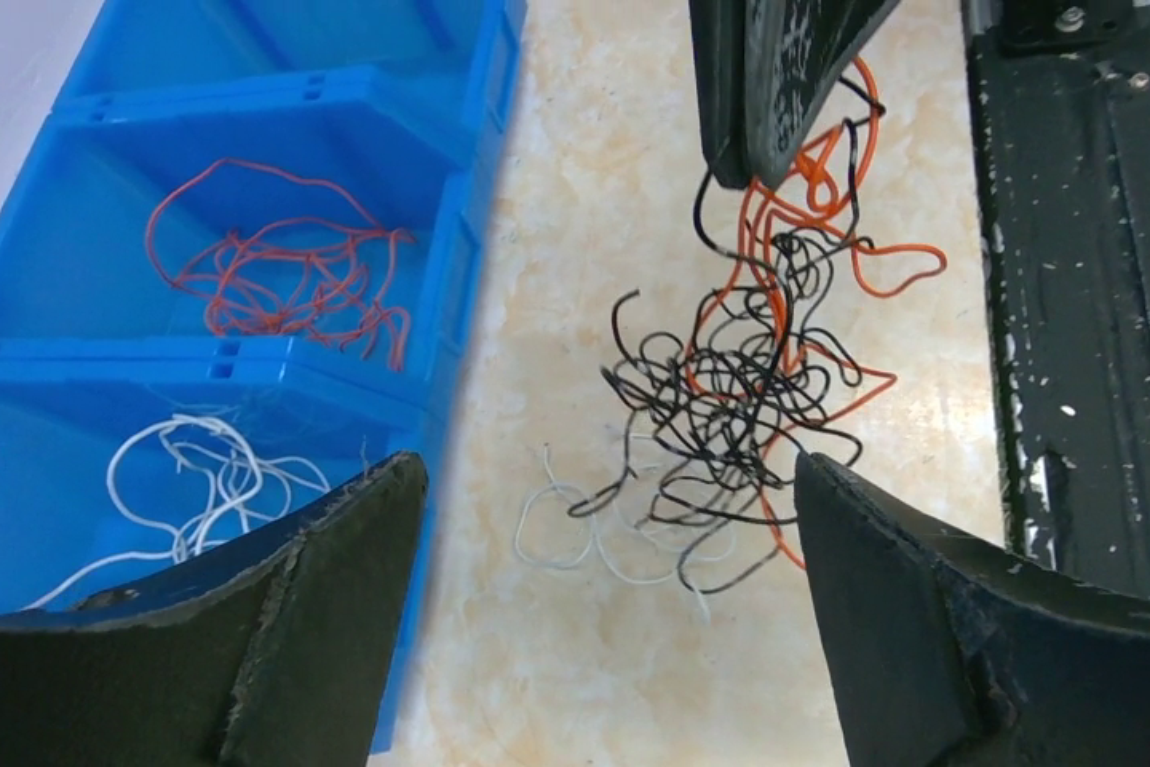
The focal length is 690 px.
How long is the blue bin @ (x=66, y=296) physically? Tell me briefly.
close to 9.9 inches
